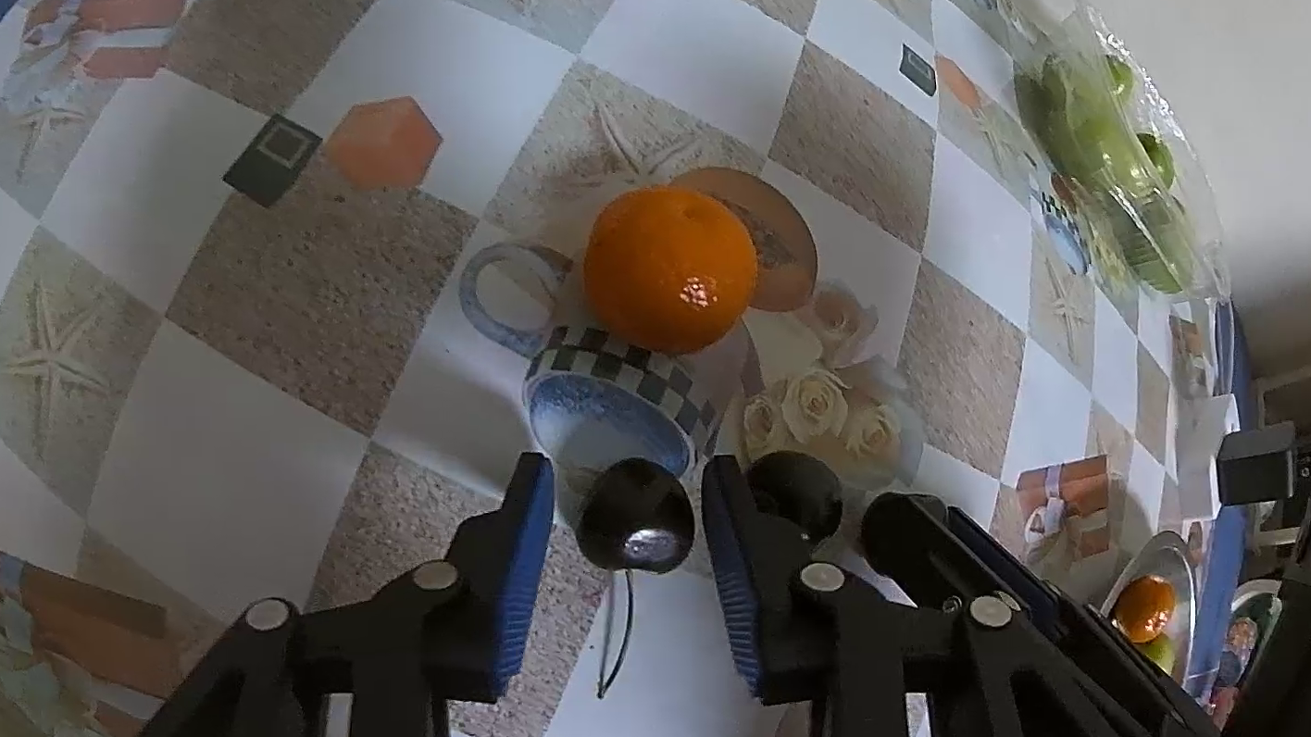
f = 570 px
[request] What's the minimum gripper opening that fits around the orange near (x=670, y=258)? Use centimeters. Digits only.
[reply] 3.9
